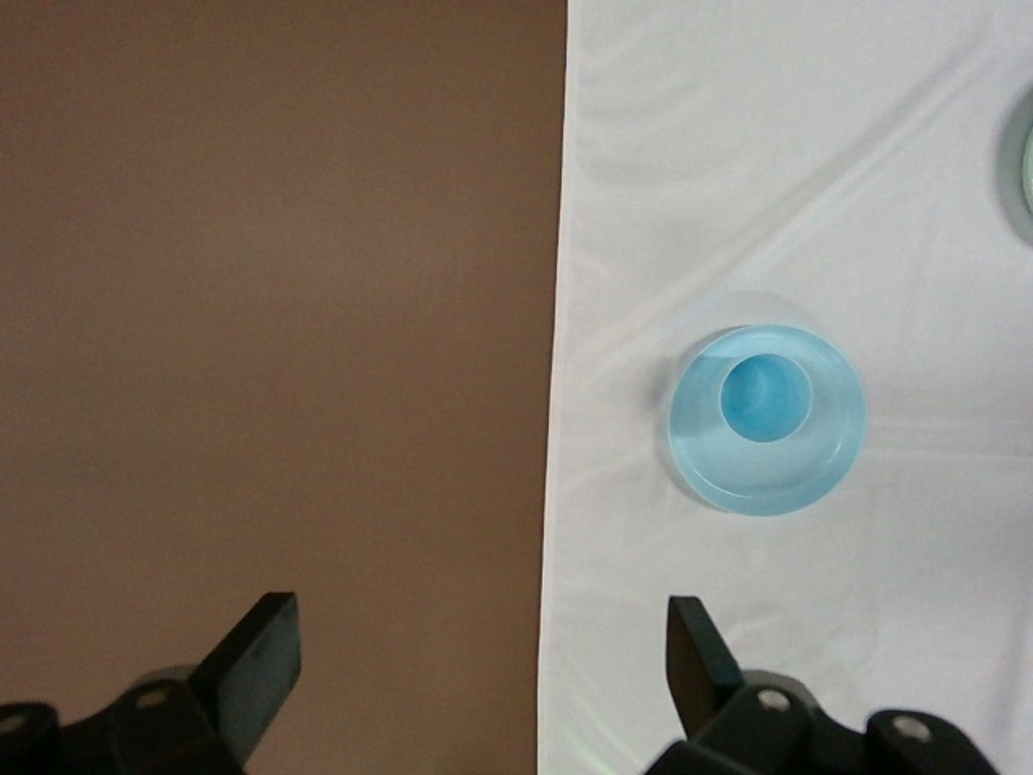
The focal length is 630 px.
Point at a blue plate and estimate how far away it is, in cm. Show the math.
Position in the image: (769, 418)
Opposite edges: (669, 419), (865, 419)
Apparent size = 865 - 669 = 196 px
True size ≈ 18.8 cm
Depth = focal length * true size / apparent size = 630 * 18.8 / 196 = 60.4 cm
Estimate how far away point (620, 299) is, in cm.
59.5
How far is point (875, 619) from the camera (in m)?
0.632
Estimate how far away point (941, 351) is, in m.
0.593
